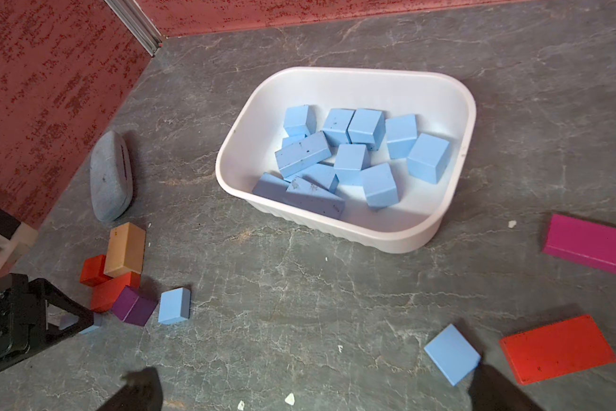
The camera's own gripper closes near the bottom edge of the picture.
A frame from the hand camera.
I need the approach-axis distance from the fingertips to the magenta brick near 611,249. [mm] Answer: 135 mm
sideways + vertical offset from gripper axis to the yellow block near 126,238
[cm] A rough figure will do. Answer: 23 cm to the left; 12 cm down
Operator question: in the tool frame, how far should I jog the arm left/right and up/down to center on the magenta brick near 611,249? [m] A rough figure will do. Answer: 0.22 m to the right; 0.04 m down
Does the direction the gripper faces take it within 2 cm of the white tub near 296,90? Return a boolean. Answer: false
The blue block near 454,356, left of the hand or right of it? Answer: right
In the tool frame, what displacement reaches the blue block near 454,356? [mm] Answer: 106 mm to the right; 111 mm down; 105 mm forward
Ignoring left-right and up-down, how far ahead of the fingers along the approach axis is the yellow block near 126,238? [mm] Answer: 274 mm
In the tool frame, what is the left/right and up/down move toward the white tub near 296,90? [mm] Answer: 22 mm to the left; 34 mm up
